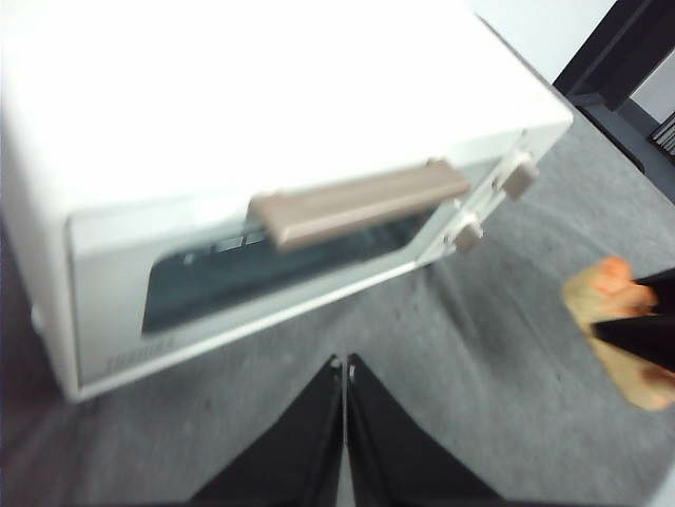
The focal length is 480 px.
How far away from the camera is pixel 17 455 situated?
0.288 meters

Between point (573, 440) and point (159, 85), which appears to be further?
point (573, 440)

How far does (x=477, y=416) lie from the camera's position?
422mm

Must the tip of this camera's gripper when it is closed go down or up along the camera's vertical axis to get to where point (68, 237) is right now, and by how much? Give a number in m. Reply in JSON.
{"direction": "up", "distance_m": 0.036}

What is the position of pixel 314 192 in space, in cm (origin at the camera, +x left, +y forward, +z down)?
(1.5, 24.0, -3.1)

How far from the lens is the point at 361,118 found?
266mm

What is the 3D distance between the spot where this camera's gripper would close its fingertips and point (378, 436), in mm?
35

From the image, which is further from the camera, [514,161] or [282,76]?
[514,161]

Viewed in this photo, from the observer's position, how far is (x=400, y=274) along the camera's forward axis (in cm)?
49.2

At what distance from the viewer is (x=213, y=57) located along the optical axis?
0.247 m

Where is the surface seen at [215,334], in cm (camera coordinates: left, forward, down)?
(9.1, 33.6, 5.6)

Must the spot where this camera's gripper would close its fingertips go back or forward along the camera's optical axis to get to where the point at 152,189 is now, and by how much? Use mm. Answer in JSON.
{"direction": "forward", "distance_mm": 64}

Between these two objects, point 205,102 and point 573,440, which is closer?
point 205,102

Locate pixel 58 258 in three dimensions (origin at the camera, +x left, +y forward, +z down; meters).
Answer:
(0.112, 0.188, 0.002)

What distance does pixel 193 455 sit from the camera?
12.71 inches

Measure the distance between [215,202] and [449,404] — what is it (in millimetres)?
300

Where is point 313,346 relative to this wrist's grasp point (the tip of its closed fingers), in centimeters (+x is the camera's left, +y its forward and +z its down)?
(2.8, 28.2, 4.9)

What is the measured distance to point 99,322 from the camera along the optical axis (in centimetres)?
23.9

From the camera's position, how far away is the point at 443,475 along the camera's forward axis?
78 mm

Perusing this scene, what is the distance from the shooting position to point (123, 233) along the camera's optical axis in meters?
0.193

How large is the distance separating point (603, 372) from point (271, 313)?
37.4 centimetres

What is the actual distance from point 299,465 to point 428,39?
34.0 cm

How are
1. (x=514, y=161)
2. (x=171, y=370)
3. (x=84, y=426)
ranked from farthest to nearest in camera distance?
(x=514, y=161) > (x=171, y=370) > (x=84, y=426)

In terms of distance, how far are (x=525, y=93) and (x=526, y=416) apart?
11.16 inches

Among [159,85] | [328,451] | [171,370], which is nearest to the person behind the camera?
[328,451]

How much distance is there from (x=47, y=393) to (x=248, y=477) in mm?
301

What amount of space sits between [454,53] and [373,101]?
0.115 meters
